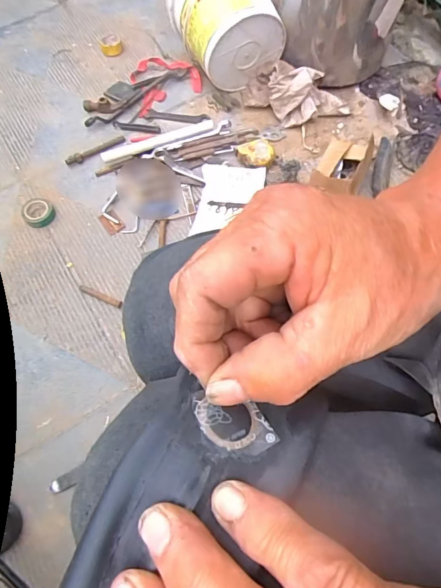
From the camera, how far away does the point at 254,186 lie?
749mm

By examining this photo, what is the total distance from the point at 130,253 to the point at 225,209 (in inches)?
7.32

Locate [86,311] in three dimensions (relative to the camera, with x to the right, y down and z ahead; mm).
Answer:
(-225, 30, 693)

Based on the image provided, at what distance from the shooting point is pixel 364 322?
142 mm

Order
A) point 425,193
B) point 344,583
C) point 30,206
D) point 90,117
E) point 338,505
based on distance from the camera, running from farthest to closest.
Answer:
1. point 90,117
2. point 30,206
3. point 425,193
4. point 338,505
5. point 344,583

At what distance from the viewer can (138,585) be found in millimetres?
129

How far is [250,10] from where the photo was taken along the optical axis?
2.442 ft

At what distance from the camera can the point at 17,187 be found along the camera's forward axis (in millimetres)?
786

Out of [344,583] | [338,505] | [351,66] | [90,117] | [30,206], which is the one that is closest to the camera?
[344,583]

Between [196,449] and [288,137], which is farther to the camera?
[288,137]

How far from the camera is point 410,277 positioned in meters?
0.146

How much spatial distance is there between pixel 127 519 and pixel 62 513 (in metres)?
0.505

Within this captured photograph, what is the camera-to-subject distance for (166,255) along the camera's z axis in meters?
0.236

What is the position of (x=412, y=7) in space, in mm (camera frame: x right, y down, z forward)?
(447, -669, 965)

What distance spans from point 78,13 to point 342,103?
66.1 centimetres

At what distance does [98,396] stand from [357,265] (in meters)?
0.571

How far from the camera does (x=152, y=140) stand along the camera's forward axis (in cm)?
81.5

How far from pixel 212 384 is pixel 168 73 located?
92.8 centimetres

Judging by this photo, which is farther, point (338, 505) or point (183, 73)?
point (183, 73)

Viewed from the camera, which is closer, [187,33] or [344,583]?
[344,583]

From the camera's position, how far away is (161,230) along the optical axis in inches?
29.71

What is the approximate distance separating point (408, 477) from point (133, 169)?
0.750 m

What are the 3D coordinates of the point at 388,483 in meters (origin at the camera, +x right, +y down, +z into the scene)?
(0.064, 0.073, 0.159)
